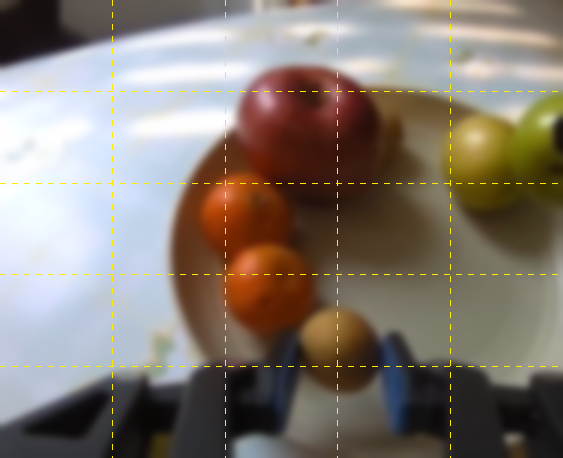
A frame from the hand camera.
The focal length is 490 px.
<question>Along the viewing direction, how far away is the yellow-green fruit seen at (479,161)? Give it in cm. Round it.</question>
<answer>Roughly 21 centimetres.</answer>
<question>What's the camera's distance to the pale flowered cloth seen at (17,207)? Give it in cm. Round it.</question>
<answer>Roughly 25 centimetres.</answer>
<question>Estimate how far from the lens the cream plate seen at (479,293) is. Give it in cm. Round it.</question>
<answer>Roughly 21 centimetres.</answer>
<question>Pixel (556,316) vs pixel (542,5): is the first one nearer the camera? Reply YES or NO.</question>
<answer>YES.</answer>
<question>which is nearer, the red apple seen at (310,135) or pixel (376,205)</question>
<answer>The red apple seen at (310,135).</answer>
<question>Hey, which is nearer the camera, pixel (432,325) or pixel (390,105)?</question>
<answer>Pixel (432,325).</answer>
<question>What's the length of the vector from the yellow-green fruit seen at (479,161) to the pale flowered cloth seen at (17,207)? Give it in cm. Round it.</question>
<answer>Roughly 24 centimetres.</answer>
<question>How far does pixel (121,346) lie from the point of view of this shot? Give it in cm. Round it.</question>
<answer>Roughly 20 centimetres.</answer>
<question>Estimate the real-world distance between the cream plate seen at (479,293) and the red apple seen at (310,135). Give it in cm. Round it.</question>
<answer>Roughly 10 centimetres.</answer>
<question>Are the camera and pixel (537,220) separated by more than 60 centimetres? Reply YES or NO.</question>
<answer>NO.</answer>
